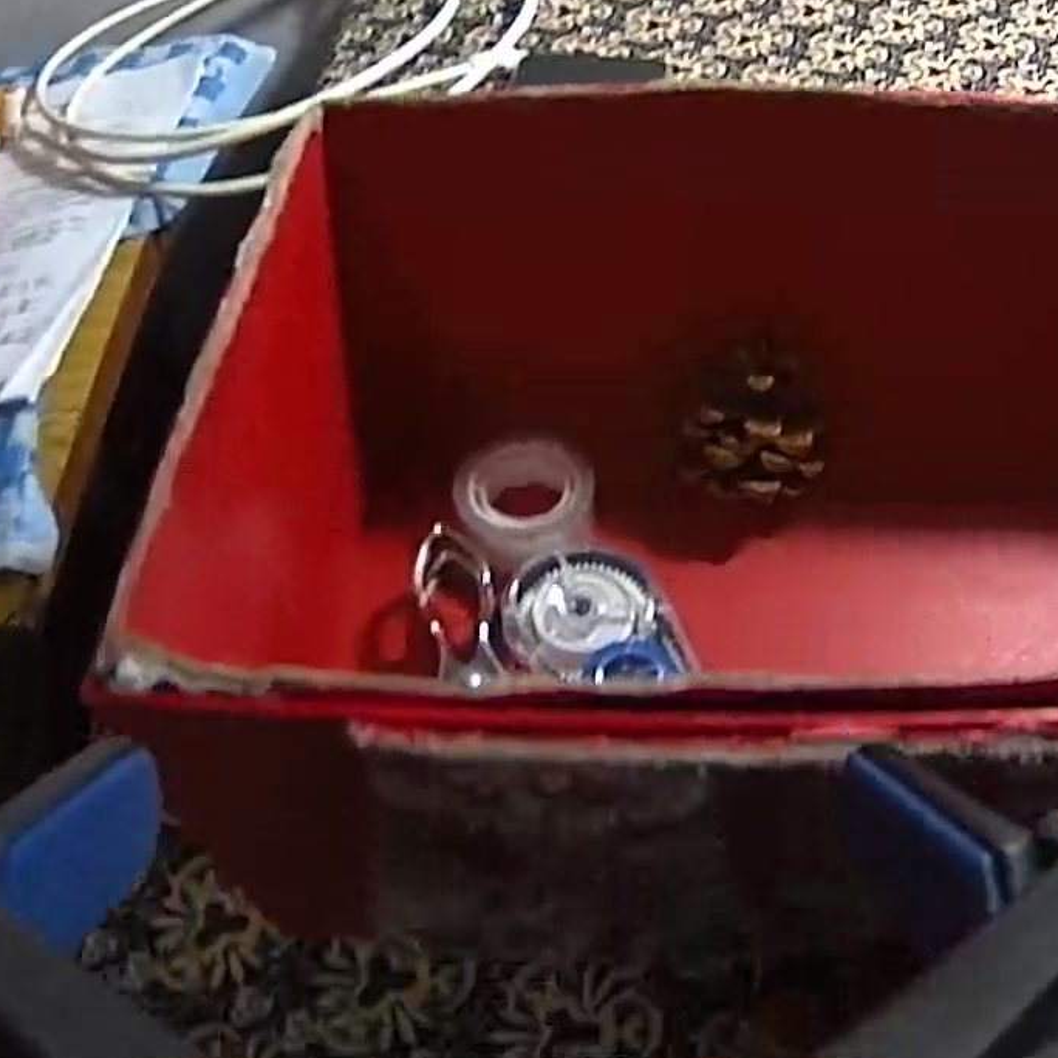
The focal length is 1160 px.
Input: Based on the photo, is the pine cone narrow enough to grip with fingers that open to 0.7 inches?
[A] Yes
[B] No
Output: B
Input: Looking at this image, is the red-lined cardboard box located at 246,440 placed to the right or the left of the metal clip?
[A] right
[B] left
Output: B
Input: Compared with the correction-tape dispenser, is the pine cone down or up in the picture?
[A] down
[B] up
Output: B
